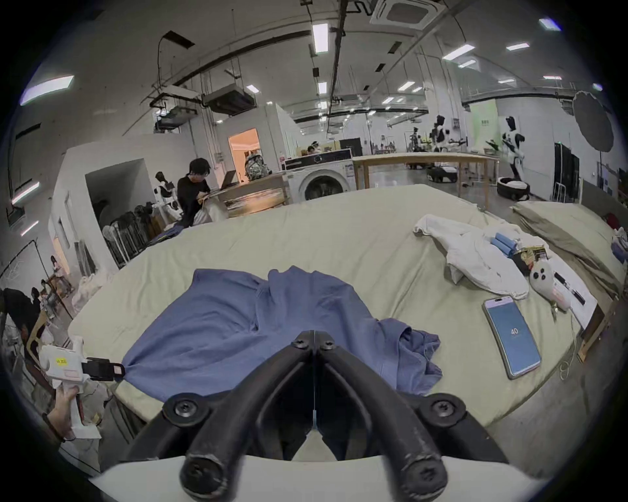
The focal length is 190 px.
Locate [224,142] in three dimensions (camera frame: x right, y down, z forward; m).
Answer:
(-3.228, -3.938, 5.506)

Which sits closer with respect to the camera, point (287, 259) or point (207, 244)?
point (287, 259)

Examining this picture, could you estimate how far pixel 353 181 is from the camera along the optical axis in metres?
1.545

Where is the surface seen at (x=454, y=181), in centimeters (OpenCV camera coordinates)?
(317.2, -156.9, 321.3)

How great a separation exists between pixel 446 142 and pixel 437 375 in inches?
179.83

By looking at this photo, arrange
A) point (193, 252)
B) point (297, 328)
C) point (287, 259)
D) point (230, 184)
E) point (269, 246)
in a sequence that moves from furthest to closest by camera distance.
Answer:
point (230, 184) → point (193, 252) → point (269, 246) → point (287, 259) → point (297, 328)

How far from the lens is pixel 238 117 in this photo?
5.108 meters

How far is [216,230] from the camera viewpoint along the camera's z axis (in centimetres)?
95.2

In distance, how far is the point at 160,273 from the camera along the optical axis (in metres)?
0.598

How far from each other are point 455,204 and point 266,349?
86.2 cm

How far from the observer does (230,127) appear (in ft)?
17.318

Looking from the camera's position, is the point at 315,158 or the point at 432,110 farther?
the point at 432,110

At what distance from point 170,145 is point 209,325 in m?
6.659

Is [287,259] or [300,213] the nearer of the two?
[287,259]

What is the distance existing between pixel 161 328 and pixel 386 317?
1.623 feet

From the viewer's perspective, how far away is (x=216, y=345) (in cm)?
28.1

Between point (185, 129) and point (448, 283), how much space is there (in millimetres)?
7590

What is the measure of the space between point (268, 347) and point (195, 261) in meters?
0.541

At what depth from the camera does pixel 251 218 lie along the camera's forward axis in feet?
3.300

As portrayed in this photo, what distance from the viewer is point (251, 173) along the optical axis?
1.738 meters

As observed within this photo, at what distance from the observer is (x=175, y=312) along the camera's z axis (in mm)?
374

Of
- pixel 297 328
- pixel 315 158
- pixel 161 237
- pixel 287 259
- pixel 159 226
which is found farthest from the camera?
pixel 159 226

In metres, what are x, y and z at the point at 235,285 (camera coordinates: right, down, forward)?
(-0.197, 0.087, 0.439)
